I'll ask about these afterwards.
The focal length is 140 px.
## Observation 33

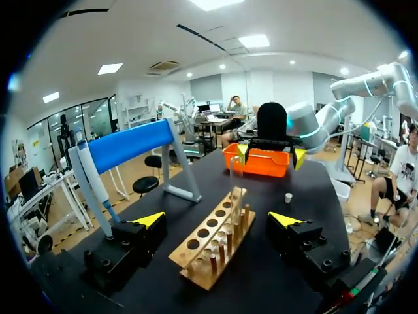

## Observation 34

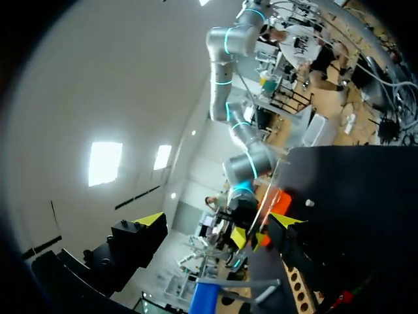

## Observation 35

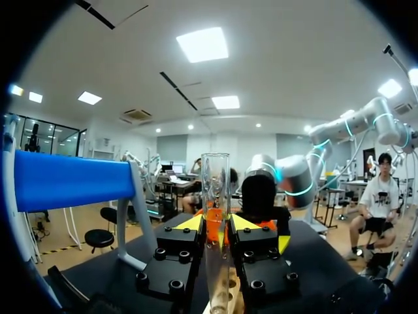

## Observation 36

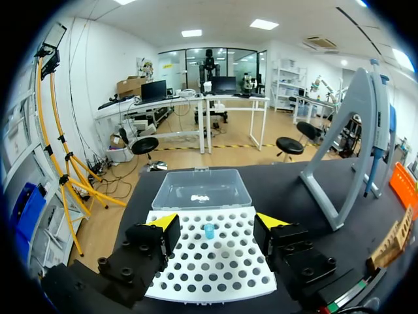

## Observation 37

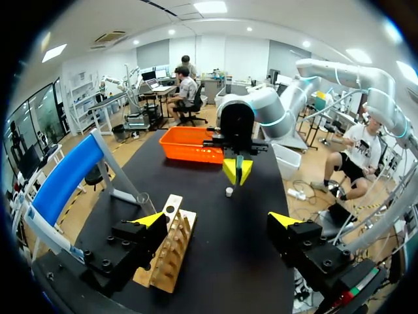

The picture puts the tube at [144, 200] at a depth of 0.19 meters.
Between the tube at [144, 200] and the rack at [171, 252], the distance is 0.14 meters.
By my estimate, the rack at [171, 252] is 0.24 meters from the camera.
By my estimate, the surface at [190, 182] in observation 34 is 5.73 meters from the camera.
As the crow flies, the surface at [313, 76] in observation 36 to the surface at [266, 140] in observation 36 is 4.00 meters.
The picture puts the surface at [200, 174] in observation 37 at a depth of 0.53 meters.
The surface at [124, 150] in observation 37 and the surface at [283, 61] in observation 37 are 5.62 meters apart.
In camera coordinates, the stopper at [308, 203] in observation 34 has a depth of 0.36 meters.
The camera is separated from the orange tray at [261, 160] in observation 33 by 0.54 meters.
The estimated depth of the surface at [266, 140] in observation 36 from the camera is 2.17 meters.
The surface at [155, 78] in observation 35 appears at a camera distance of 2.02 meters.
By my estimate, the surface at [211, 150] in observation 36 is 1.94 meters from the camera.
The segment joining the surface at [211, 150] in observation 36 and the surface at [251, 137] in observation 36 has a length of 0.74 meters.
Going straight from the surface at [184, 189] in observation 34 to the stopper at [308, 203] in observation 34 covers 5.76 meters.
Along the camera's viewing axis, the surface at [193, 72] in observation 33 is 4.35 meters out.
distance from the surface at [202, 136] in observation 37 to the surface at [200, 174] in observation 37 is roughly 0.21 meters
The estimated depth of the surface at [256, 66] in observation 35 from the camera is 1.76 meters.
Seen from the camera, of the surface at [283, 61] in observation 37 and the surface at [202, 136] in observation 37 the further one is the surface at [283, 61] in observation 37.
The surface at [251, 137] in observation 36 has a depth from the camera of 2.22 meters.
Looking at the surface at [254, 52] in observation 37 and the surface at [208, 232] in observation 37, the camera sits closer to the surface at [208, 232] in observation 37.
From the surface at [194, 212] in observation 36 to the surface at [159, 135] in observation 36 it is 2.01 meters.
